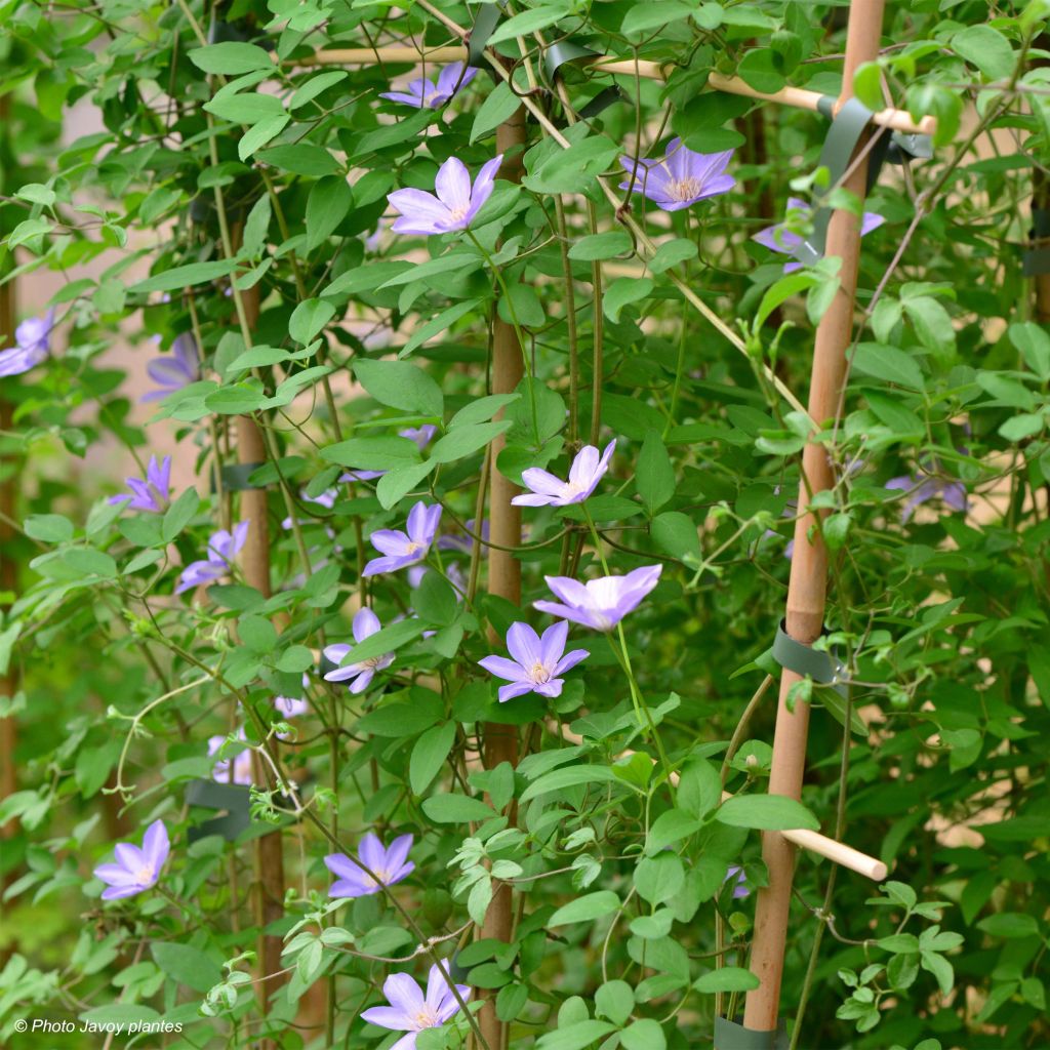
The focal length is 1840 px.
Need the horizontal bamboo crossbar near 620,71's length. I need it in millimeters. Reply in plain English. Physically, the horizontal bamboo crossbar near 620,71 is about 331 millimeters in length.
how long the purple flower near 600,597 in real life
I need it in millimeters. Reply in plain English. The estimated length of the purple flower near 600,597 is 56 millimeters.
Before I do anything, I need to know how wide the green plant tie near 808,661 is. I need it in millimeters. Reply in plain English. The breadth of the green plant tie near 808,661 is about 14 millimeters.
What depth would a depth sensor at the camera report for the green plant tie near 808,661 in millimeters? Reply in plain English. The green plant tie near 808,661 appears at a camera distance of 881 millimeters.
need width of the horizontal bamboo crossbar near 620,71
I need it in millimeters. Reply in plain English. The breadth of the horizontal bamboo crossbar near 620,71 is about 8 millimeters.
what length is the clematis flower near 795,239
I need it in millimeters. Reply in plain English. The longest measurement of the clematis flower near 795,239 is around 63 millimeters.
